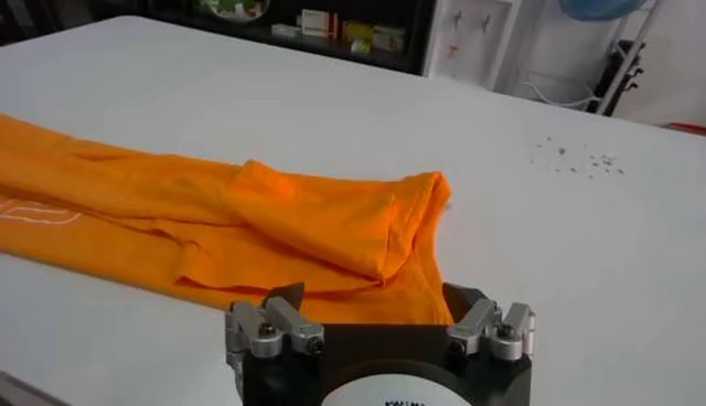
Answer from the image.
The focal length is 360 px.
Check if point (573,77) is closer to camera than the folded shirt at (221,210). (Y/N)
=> N
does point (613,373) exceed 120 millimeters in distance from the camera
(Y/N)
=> Y
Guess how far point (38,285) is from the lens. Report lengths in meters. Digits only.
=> 0.266
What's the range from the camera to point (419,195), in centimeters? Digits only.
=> 34.7
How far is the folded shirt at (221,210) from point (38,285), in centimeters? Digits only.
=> 14.0
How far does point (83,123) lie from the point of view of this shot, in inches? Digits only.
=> 17.2
